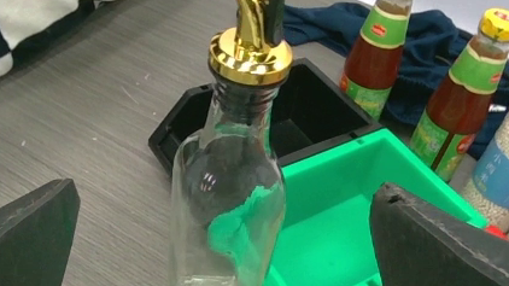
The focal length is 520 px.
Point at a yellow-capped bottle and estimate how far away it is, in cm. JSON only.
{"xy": [454, 117], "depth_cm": 46.7}
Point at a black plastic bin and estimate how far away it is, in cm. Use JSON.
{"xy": [319, 118], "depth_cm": 54.1}
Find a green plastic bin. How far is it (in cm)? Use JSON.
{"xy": [322, 275], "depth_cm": 44.1}
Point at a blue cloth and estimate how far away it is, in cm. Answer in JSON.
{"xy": [329, 24], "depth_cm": 70.2}
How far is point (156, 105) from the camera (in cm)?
58.4
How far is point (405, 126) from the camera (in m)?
0.60
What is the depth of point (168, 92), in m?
0.60
